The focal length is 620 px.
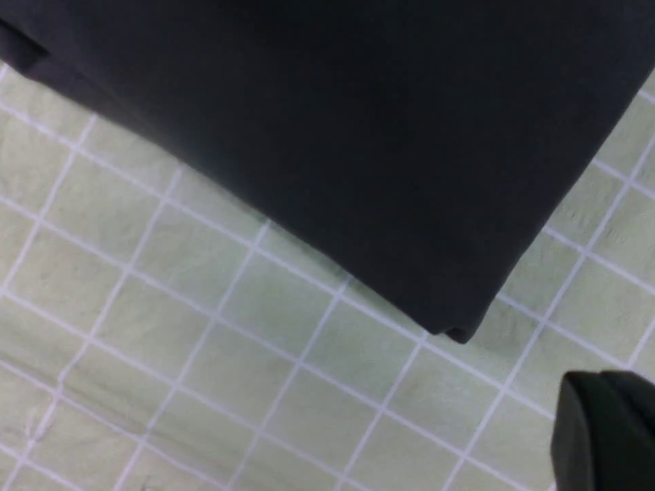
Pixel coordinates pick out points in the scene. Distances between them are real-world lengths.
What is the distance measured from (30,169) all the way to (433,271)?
0.666 ft

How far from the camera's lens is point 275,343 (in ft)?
1.03

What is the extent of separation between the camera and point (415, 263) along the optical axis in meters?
0.30

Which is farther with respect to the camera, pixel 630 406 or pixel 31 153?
pixel 31 153

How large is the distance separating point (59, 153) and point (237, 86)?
9.5 centimetres

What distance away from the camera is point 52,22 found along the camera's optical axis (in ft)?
0.98

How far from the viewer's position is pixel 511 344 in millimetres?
301

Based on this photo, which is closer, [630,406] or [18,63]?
[630,406]

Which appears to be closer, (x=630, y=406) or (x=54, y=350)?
(x=630, y=406)

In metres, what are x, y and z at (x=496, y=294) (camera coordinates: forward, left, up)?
(0.299, -0.083, -0.024)

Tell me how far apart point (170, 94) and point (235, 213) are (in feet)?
0.20

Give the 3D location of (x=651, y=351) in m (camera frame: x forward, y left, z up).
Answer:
(0.295, -0.160, -0.052)

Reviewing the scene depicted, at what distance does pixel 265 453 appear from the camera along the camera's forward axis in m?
0.32

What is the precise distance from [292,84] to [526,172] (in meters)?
0.12

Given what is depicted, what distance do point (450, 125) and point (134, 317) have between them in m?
0.18

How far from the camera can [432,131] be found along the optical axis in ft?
0.95

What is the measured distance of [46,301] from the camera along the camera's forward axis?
1.057 ft

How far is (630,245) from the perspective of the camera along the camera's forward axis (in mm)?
292

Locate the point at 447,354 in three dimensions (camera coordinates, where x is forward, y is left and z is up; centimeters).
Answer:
(30.5, -6.0, -5.5)

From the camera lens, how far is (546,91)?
280 millimetres

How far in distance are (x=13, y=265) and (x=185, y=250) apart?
0.282ft
